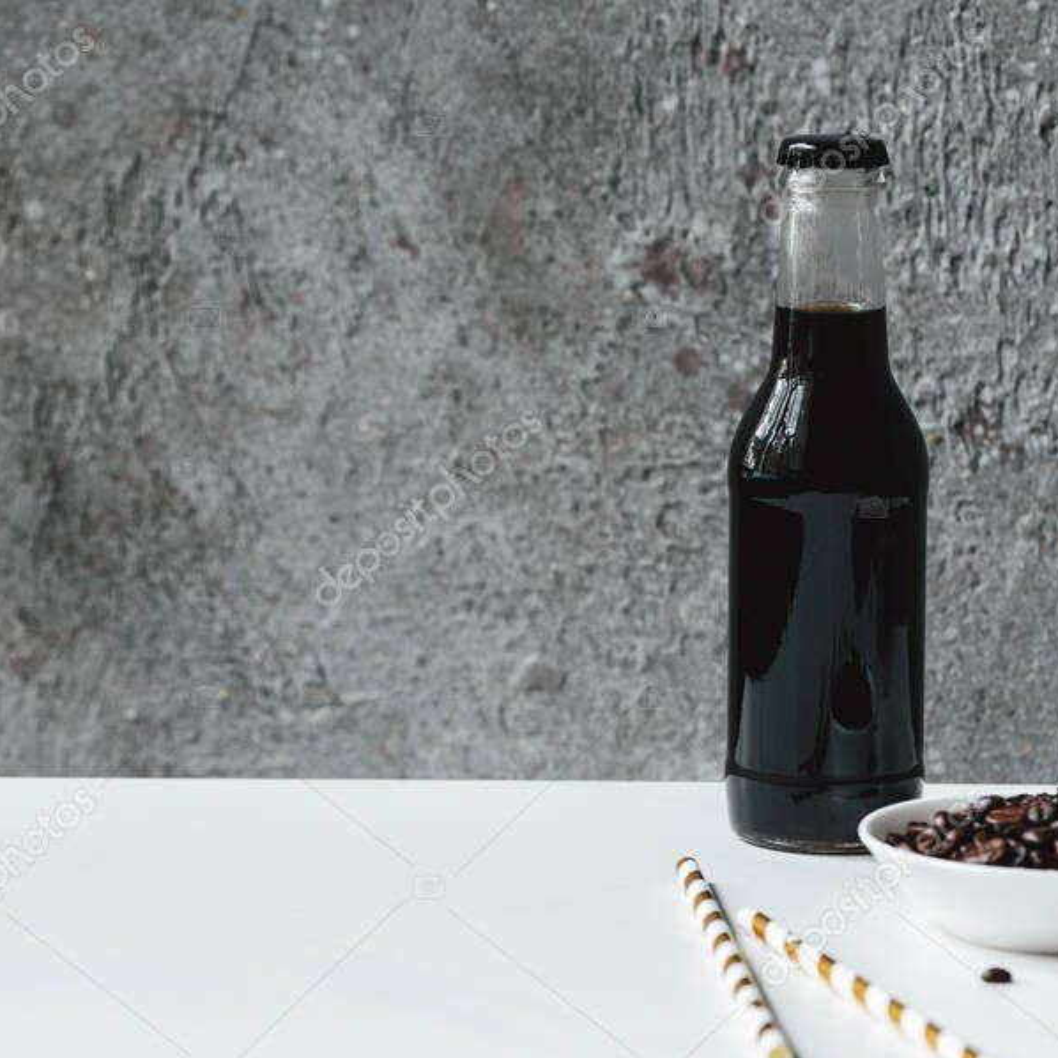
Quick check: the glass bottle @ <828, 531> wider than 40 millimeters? Yep.
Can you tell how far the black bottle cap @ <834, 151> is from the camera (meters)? 0.97 meters.
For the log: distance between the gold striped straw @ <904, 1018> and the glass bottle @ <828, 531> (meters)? 0.19 meters.
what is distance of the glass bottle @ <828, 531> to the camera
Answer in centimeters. 99 centimeters.
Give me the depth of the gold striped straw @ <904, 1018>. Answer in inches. 34 inches.
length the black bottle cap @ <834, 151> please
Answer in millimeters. 33 millimeters.
